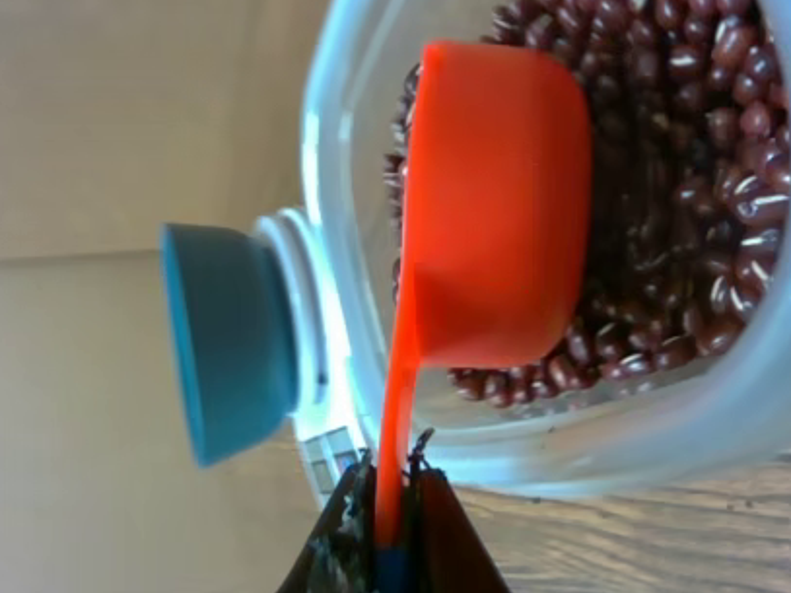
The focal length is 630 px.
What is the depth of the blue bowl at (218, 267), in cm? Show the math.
Physical size: about 13.8 cm
Edge pixels: (215, 228), (250, 445)
Size in the image = sqrt((250 - 215)^2 + (445 - 228)^2) = 220 px
Distance = focal length * physical size / size in the image = 630 * 13.8 / 220 = 39.5 cm
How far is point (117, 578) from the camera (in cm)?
105.9
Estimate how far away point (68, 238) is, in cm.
97.6
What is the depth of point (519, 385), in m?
0.153
